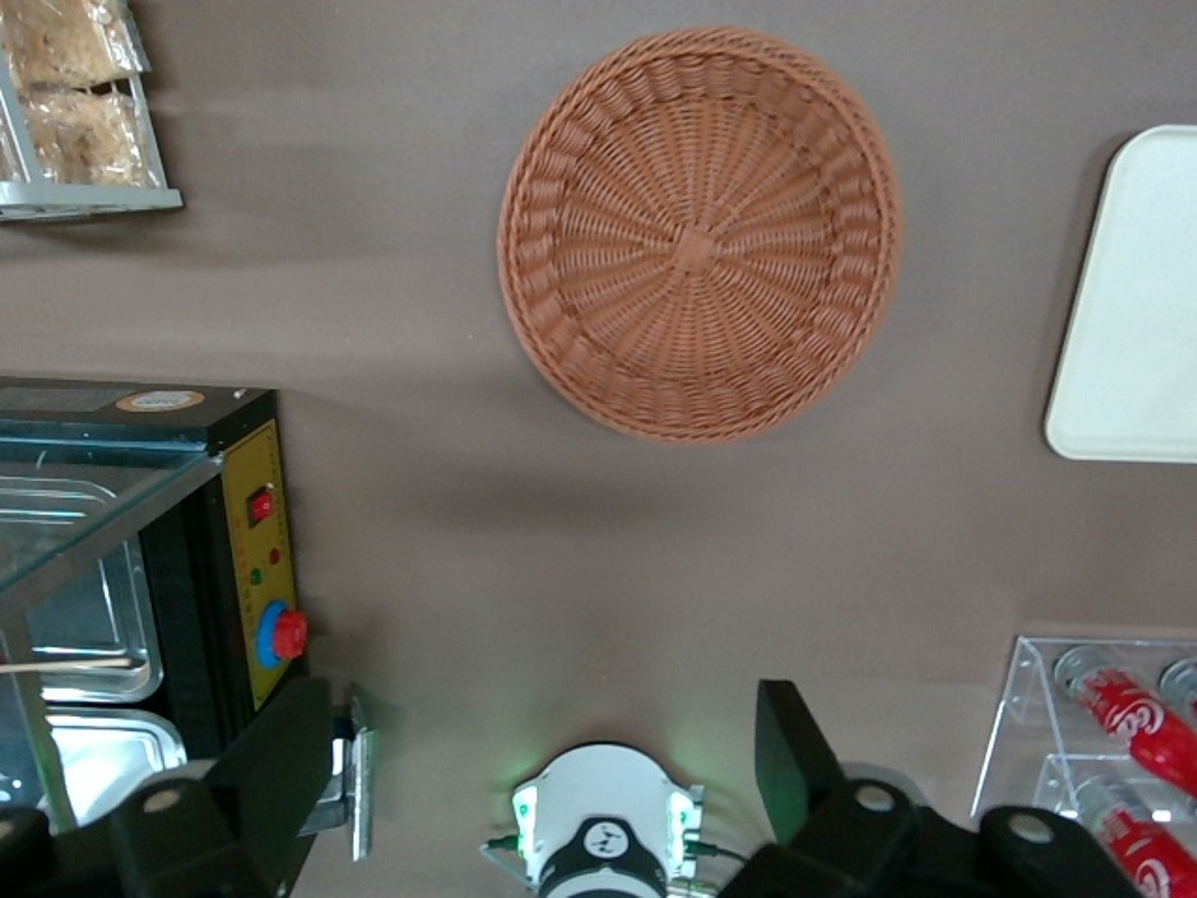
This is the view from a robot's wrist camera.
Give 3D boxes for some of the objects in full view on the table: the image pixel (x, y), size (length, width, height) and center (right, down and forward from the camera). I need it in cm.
- round wicker basket: [698, 238]; [28.4, 28.2, 6.1]; [7.4, -15.2, 55.8] cm

